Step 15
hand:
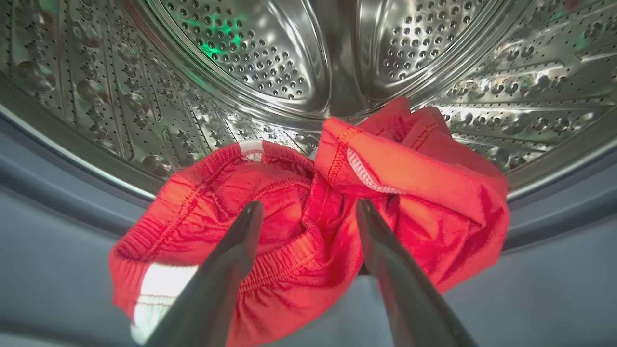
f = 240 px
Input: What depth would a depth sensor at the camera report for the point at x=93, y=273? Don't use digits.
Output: twelve centimetres
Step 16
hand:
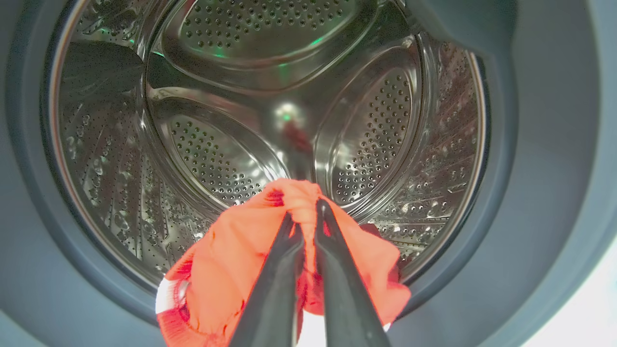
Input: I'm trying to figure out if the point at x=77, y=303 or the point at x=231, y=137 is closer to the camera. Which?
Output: the point at x=77, y=303
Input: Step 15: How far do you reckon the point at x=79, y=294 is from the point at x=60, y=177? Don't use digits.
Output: seven centimetres
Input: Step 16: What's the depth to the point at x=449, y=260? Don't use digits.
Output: sixteen centimetres
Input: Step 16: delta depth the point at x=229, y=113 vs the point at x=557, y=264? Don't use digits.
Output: thirty-two centimetres
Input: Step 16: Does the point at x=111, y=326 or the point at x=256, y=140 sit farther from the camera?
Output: the point at x=256, y=140
